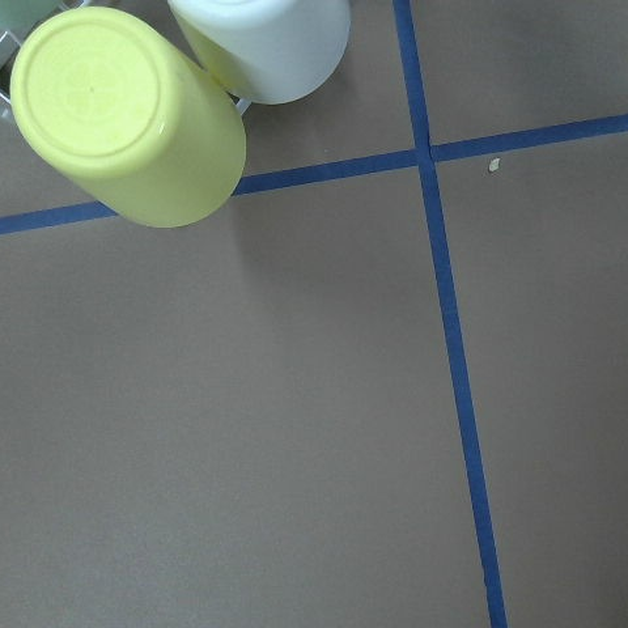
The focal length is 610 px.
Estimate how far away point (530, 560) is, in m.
0.372
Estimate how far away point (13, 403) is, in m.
0.365
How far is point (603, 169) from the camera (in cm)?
36.0
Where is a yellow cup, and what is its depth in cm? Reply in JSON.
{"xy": [111, 105], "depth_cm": 19.8}
